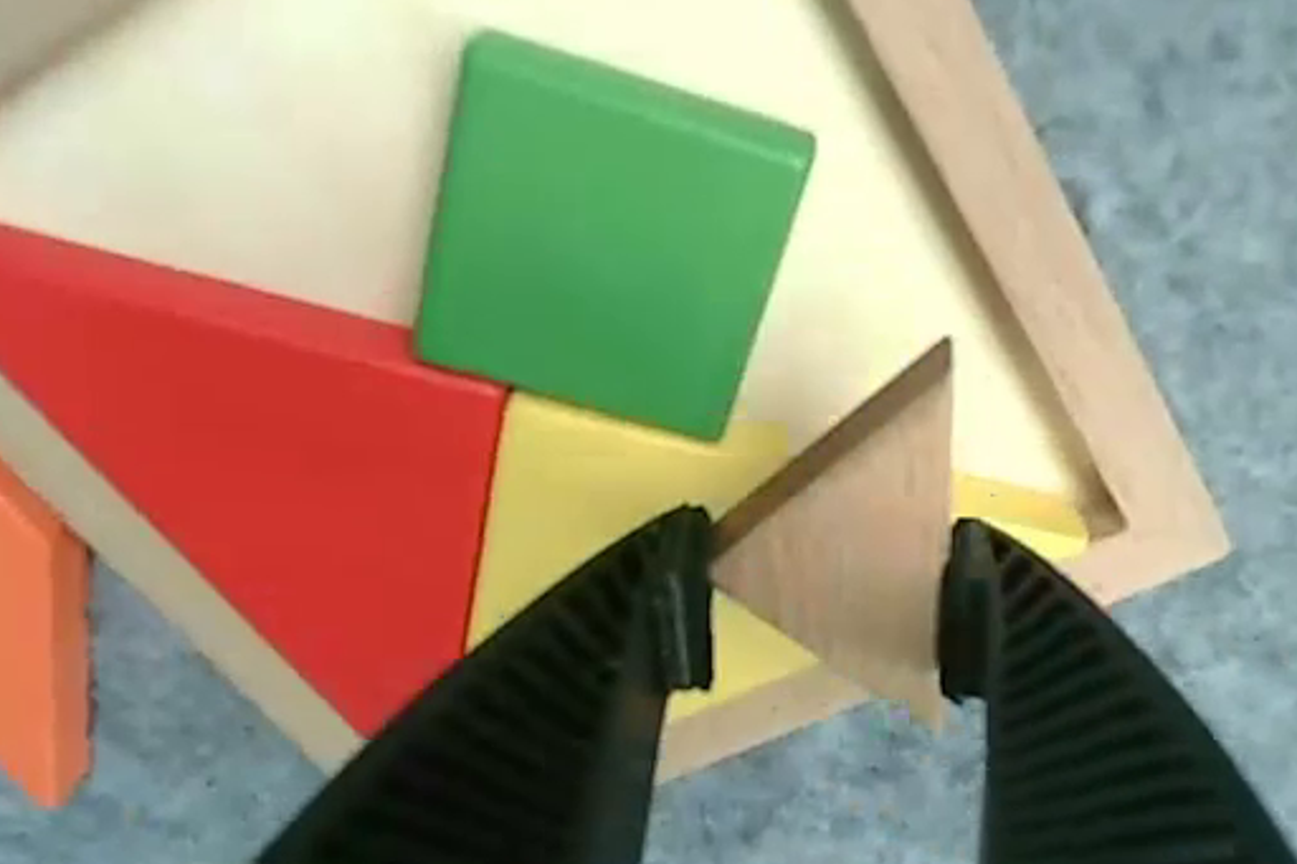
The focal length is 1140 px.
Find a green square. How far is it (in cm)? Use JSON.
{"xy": [614, 234], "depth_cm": 11.7}
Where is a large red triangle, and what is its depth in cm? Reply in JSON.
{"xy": [259, 439], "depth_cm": 12.9}
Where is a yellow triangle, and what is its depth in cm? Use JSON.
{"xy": [573, 525], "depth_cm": 13.3}
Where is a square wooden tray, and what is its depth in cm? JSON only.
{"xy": [991, 158], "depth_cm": 11.3}
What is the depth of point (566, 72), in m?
0.110
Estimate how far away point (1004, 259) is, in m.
0.117
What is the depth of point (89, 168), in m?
0.122
